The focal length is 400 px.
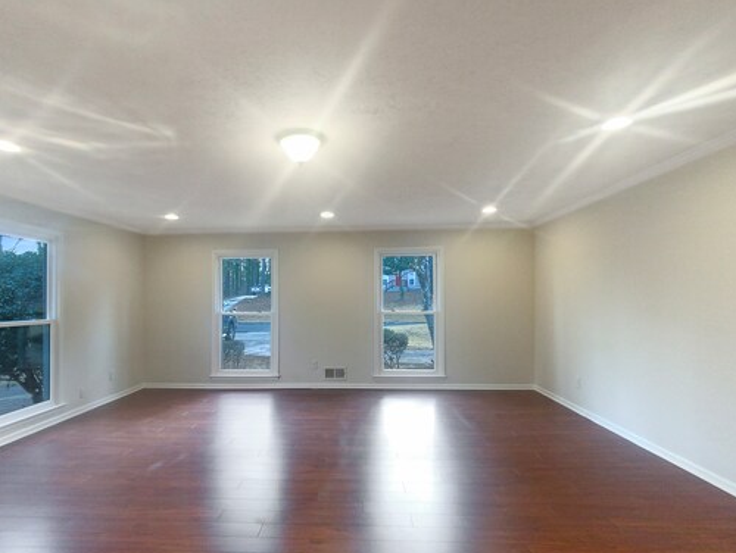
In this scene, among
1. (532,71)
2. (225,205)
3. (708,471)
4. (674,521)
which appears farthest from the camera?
(225,205)

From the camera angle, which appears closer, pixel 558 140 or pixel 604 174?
pixel 558 140

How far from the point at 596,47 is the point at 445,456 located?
2.91m

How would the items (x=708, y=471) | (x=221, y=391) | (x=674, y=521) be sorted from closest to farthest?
(x=674, y=521)
(x=708, y=471)
(x=221, y=391)

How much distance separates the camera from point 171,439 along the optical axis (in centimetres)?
359

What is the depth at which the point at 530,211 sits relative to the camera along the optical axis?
510 centimetres

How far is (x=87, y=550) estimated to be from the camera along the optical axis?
190cm

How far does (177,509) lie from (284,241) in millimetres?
4138

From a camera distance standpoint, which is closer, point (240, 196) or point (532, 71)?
point (532, 71)

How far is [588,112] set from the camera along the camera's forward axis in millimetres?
2407

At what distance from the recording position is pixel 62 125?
2.32m

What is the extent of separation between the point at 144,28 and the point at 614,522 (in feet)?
11.3

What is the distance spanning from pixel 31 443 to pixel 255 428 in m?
2.04

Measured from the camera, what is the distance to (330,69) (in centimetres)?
188

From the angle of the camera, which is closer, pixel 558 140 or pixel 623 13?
pixel 623 13

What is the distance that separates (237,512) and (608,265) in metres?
4.02

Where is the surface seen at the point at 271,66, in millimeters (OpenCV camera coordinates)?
(-443, -932, 1839)

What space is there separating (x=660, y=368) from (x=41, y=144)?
4959 mm

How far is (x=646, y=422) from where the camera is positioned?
359 cm

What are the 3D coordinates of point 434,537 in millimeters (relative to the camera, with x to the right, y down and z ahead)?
(366, 1461, 2145)

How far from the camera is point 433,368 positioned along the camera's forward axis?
5.93 metres

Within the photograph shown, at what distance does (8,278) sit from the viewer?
3615 millimetres

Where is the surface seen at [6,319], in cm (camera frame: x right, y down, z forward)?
(-346, 42, 355)
